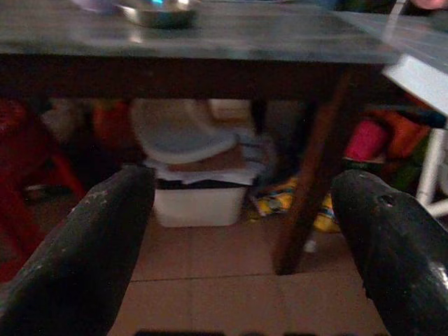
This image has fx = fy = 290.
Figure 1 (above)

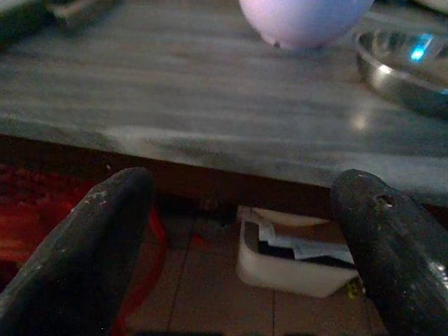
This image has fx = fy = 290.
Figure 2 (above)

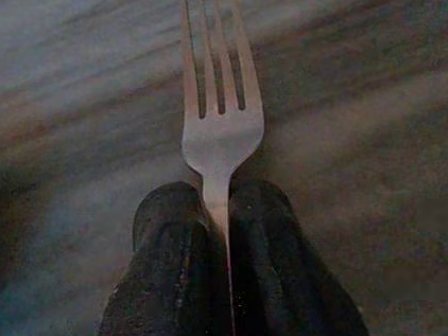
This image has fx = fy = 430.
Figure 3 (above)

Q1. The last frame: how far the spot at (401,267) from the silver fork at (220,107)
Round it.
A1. 7 centimeters

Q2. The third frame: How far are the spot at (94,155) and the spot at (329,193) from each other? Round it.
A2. 7 centimeters

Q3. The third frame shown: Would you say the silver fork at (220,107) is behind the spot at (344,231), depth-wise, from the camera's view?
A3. yes

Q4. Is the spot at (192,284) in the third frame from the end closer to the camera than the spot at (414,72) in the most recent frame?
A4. no

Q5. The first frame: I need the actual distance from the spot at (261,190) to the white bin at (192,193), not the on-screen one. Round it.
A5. 24 centimeters

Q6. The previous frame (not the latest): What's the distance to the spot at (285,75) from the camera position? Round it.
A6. 25 centimeters

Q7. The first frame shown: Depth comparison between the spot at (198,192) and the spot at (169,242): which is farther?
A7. the spot at (169,242)

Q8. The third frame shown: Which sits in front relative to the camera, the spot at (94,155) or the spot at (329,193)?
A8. the spot at (329,193)

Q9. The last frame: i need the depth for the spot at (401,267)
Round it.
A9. 9 centimeters

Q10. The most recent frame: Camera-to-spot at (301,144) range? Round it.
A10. 12 centimeters

